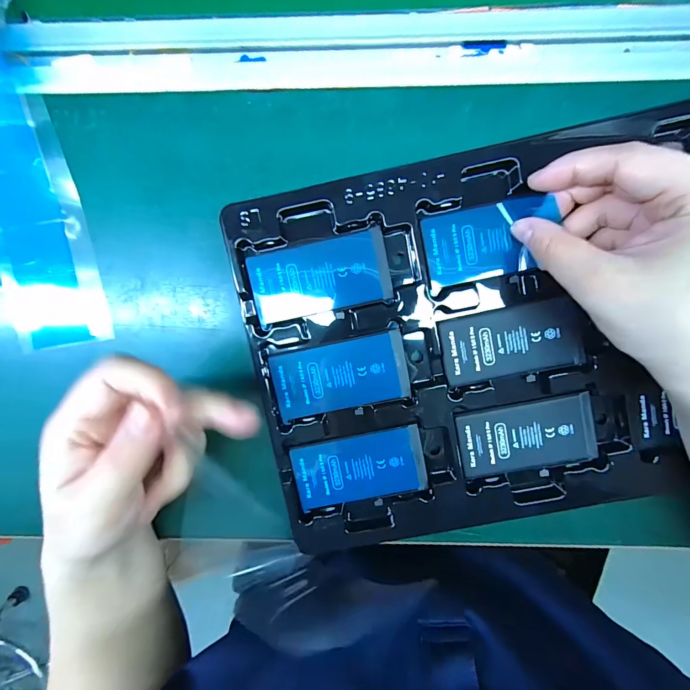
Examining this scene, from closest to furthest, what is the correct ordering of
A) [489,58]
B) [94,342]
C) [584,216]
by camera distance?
[584,216] < [489,58] < [94,342]

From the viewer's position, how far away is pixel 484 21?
0.693 ft

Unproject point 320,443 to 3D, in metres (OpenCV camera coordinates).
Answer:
(-0.016, 0.064, 0.228)

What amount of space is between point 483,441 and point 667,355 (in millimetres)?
104

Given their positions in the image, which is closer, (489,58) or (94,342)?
(489,58)

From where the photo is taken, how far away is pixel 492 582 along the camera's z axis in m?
0.217

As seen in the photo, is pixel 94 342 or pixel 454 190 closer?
pixel 454 190

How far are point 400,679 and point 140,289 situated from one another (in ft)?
0.871

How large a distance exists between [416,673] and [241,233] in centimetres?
25.1

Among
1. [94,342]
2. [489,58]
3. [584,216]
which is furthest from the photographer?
[94,342]

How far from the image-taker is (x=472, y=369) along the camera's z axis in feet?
0.723

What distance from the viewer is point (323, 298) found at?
0.715 ft

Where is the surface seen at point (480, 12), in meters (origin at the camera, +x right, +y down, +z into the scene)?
(0.081, -0.200, 0.210)

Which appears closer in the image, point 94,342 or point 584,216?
point 584,216

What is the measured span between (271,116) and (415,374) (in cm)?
18.4

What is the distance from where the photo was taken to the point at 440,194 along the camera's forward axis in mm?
204

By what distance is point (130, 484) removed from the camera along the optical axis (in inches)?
6.42

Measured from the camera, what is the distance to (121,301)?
0.232 m

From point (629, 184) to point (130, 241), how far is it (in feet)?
0.914

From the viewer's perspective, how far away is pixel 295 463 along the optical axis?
0.229 metres

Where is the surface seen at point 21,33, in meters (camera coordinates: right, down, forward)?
(-0.199, -0.192, 0.215)

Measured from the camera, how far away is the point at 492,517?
0.219m

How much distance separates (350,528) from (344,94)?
0.279 metres
